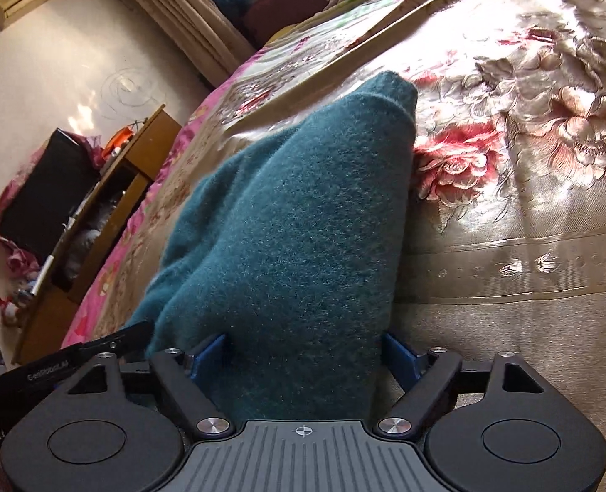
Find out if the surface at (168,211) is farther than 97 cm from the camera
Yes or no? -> No.
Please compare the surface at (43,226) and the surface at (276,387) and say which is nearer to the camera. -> surface at (276,387)
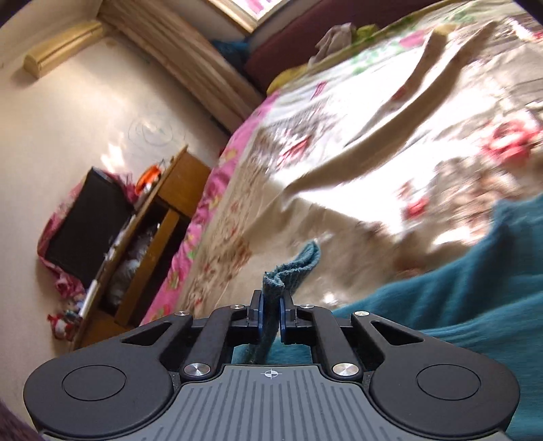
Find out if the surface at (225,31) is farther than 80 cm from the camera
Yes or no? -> Yes.
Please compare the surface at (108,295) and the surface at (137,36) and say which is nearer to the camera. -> surface at (108,295)
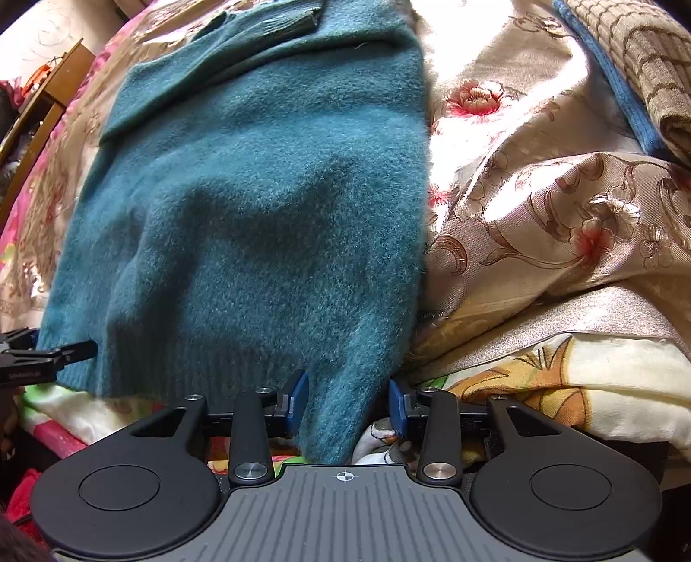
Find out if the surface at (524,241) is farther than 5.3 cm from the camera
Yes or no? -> Yes.
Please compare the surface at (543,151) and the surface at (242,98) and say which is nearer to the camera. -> surface at (543,151)
